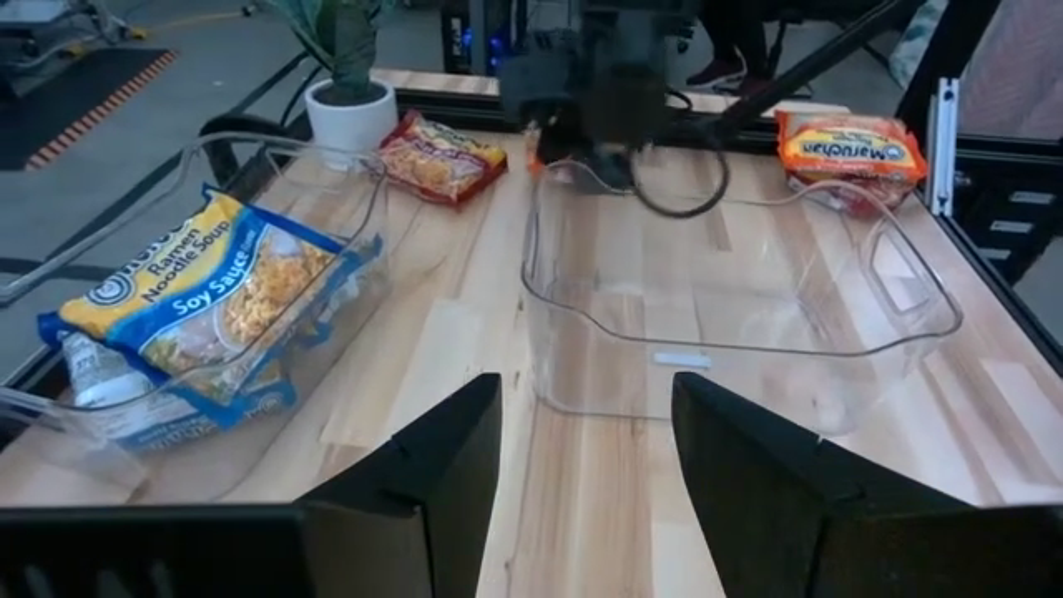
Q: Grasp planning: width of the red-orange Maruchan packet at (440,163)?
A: 12.9 cm.
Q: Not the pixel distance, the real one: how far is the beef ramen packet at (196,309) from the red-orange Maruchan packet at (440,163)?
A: 33.3 cm.
